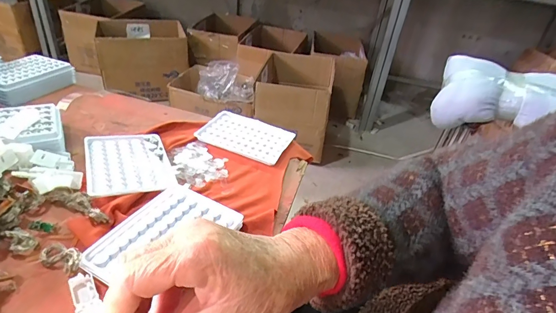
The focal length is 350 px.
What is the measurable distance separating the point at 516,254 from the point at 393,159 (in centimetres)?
145.1

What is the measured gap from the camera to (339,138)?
1645mm

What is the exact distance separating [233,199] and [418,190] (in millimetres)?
212

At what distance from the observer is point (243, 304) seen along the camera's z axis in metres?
0.206

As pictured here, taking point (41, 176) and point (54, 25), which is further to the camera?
point (54, 25)

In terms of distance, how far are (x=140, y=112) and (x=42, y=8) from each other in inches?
60.80

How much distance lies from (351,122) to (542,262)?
5.318 feet

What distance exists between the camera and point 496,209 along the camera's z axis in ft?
0.798

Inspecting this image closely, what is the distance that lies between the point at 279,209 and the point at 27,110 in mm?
357

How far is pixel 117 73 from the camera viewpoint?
156.4cm

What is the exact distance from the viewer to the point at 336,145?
62.04 inches

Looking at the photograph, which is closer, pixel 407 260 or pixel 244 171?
pixel 407 260

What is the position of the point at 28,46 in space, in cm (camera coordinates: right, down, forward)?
(-125.7, -55.4, 177.3)

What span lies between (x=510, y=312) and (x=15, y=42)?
7.354 ft

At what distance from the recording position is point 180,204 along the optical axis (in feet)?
1.268

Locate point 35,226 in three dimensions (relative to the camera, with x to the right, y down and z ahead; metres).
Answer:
(-0.234, 0.068, 0.339)

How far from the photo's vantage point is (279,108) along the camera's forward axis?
4.167 ft

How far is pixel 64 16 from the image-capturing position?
1.659 m

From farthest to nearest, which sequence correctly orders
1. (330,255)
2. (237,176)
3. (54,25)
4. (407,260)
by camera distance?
(54,25) → (237,176) → (407,260) → (330,255)

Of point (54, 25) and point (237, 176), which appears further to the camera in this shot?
point (54, 25)

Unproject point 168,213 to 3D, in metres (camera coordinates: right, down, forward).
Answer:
(-0.116, 0.060, 0.373)

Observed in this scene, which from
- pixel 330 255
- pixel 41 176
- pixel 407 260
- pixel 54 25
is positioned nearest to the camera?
pixel 330 255

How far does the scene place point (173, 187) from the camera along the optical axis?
41.0 cm
